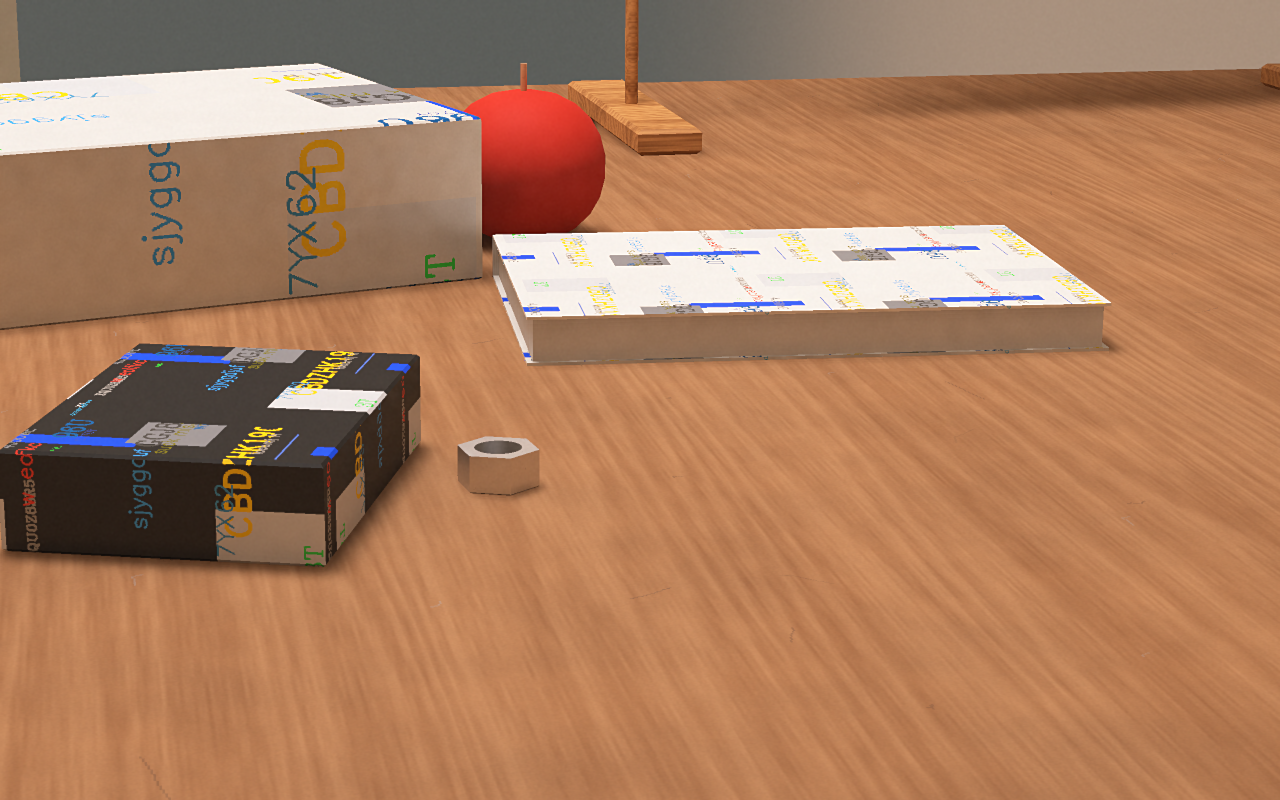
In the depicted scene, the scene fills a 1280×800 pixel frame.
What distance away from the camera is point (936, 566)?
629 millimetres

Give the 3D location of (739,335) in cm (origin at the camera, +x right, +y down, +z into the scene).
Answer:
(3.1, -2.0, 82.2)

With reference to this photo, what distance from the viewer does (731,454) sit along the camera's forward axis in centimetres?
72.1

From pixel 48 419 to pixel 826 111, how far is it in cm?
72.1

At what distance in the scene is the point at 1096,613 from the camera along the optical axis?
598 mm

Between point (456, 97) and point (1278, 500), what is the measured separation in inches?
29.16

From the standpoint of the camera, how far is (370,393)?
2.234 feet

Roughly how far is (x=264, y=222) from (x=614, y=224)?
186 millimetres

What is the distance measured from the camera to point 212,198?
0.877 m

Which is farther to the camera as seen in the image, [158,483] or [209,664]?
[158,483]

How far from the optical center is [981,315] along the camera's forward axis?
0.831m

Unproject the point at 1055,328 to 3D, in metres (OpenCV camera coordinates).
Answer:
(0.133, -0.023, 0.836)

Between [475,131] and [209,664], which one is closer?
[209,664]

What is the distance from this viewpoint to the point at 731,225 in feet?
3.384

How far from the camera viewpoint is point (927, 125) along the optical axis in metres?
1.276

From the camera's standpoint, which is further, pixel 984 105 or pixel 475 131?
pixel 984 105

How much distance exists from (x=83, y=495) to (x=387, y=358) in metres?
0.115
